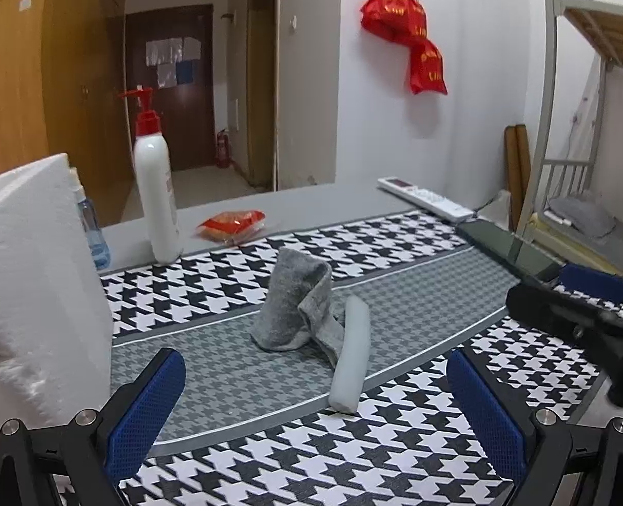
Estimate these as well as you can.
(1) Does the camera see the surface at (x=420, y=33) at a greater distance than the surface at (x=302, y=37)? True or false?
Solution: False
(2) How far is the surface at (x=326, y=52) to the surface at (x=471, y=188), in meters?
Solution: 1.29
(3) So how far away from us is the surface at (x=471, y=188) in this picture, in meters?
Solution: 1.89
(4) Which one is more distant from the lens: the surface at (x=326, y=52) or the surface at (x=84, y=219)?
Solution: surface at (x=326, y=52)
